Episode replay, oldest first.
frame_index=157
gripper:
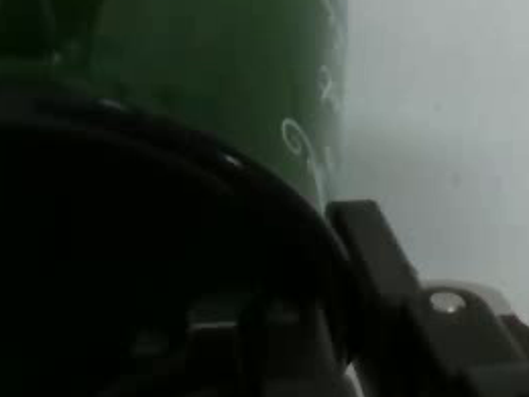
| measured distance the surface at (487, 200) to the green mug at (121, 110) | 150 millimetres |
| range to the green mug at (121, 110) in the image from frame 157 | 146 millimetres |
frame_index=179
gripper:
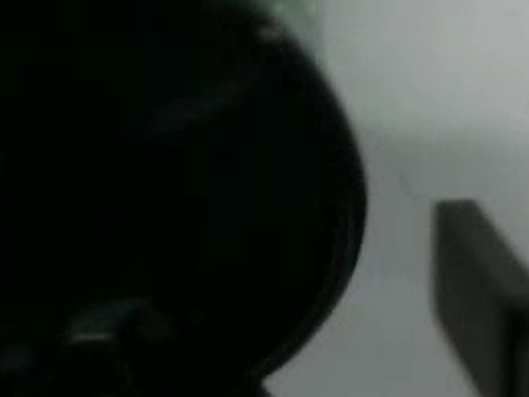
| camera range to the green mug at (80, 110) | 233 millimetres |
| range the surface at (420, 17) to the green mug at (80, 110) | 68 millimetres |
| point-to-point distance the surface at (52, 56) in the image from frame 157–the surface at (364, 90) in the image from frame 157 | 137 millimetres |
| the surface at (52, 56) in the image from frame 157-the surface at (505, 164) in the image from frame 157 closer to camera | The surface at (52, 56) in the image from frame 157 |
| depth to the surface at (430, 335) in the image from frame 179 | 263 millimetres |
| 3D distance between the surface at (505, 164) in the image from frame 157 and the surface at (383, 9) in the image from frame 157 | 43 millimetres |
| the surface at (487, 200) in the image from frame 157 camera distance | 281 millimetres |
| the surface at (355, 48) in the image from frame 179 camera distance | 245 millimetres |
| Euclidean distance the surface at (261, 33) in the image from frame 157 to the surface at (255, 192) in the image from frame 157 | 31 millimetres |
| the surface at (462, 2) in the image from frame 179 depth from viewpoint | 241 millimetres |
